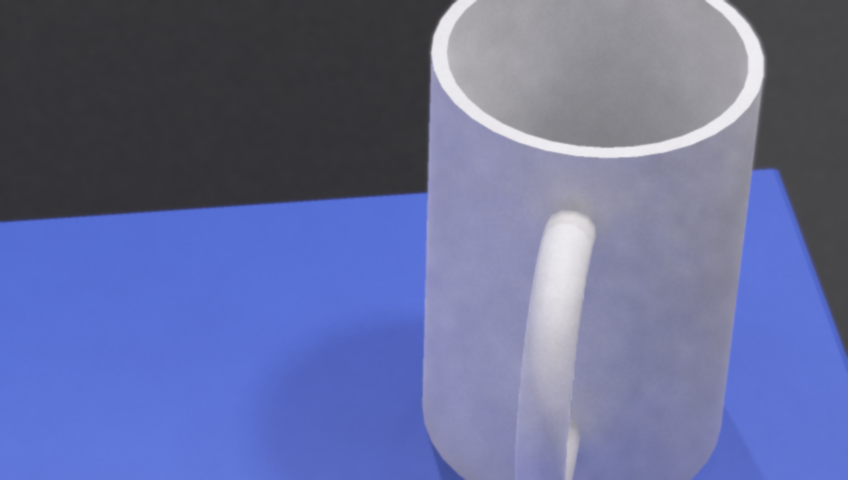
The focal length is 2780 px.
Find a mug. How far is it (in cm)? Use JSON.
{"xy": [585, 234], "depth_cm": 53.5}
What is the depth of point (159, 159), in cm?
91.1
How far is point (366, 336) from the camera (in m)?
0.637
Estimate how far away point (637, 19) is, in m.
0.587
